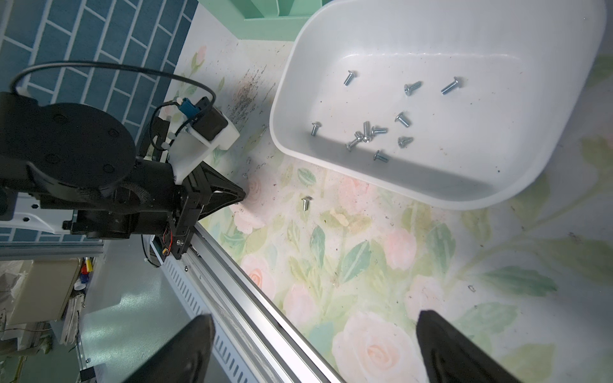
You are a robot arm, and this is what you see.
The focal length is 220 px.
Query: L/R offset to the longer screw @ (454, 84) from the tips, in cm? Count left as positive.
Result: -14.4
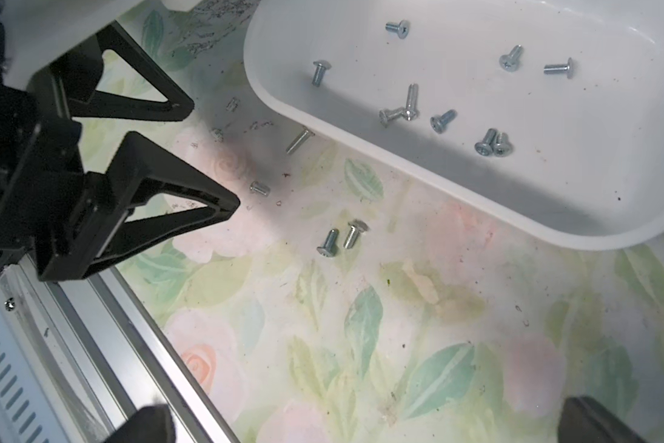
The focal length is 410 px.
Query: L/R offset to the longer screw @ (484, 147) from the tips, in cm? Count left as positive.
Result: -8.1
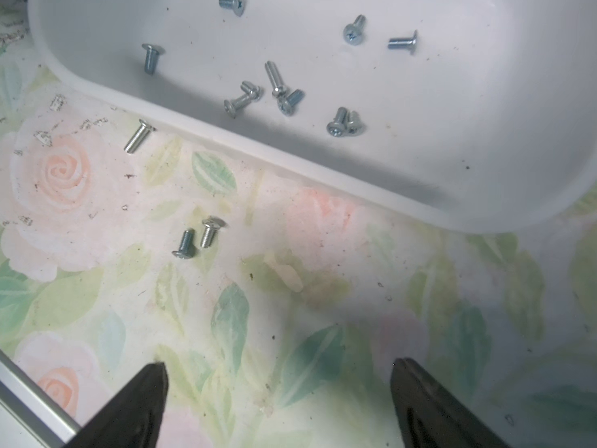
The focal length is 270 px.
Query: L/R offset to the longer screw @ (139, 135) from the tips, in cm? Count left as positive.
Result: 9.0
